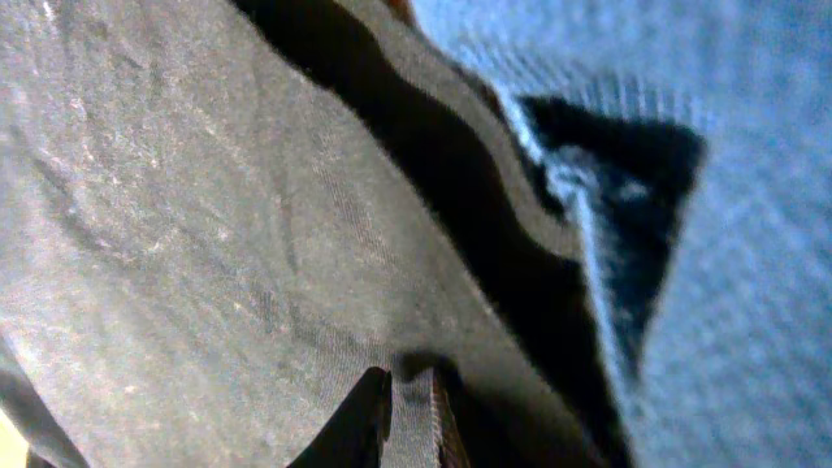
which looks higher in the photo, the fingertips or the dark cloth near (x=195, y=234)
the dark cloth near (x=195, y=234)

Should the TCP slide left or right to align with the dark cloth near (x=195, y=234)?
left

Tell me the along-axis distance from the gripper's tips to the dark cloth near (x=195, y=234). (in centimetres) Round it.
4 centimetres

